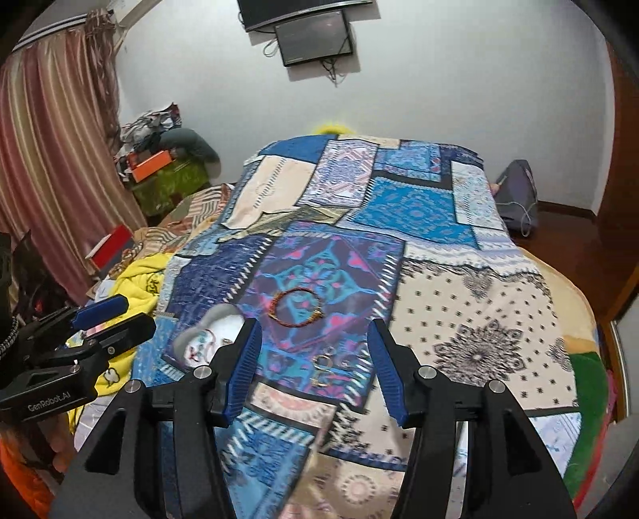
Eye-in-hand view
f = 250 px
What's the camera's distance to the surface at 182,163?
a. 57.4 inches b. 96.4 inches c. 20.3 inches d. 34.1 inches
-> a. 57.4 inches
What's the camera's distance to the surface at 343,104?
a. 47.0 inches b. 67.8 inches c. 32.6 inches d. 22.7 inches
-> a. 47.0 inches
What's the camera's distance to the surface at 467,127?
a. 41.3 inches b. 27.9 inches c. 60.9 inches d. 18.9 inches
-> a. 41.3 inches
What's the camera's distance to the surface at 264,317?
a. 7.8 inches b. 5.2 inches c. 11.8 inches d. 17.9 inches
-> c. 11.8 inches
